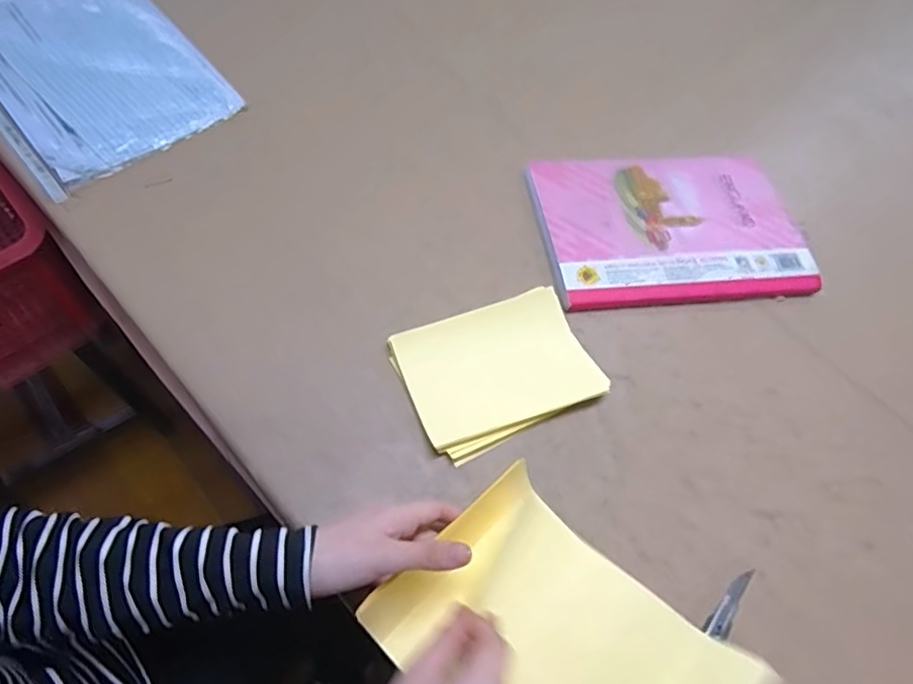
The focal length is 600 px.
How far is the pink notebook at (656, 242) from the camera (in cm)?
59.8
